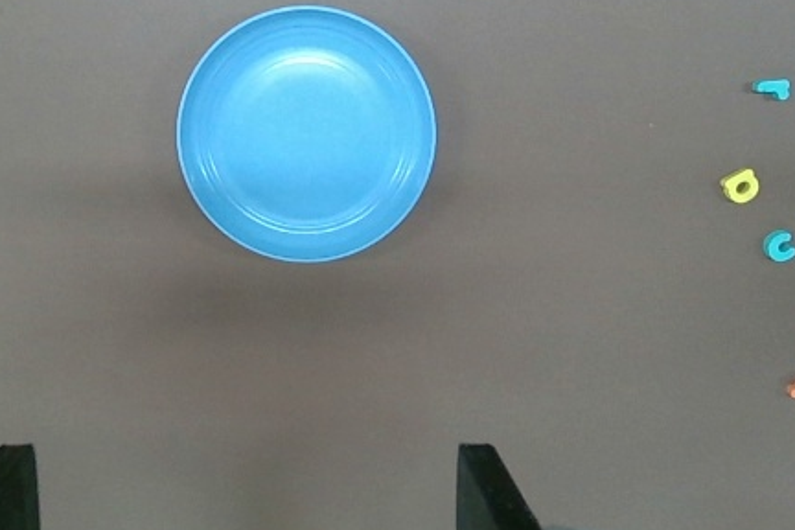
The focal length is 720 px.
Sighting down the gripper, is the blue plate at (308, 118) within 40 millimetres of that line?
nope
In gripper-forward terms, how far away is the blue plate at (308, 118) from the tips? In millimeters, please. Number only.
403
